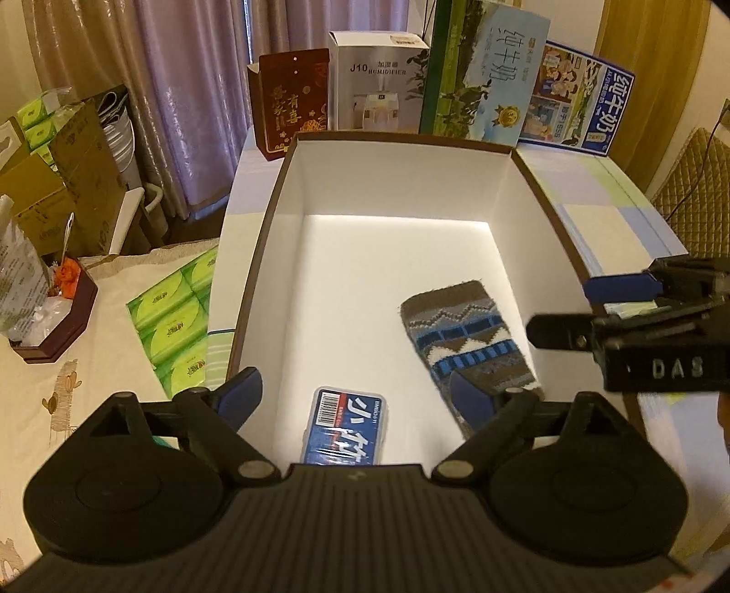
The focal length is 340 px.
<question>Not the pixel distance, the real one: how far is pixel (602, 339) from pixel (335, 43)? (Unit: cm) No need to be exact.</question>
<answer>47</answer>
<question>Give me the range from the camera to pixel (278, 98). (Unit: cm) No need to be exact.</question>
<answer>42</answer>
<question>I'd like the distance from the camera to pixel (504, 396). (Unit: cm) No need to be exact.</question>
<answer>10</answer>
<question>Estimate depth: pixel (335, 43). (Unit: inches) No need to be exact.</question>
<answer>15</answer>
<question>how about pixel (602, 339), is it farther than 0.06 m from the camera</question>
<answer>Yep</answer>
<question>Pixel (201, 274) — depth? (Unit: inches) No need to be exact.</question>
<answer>23</answer>
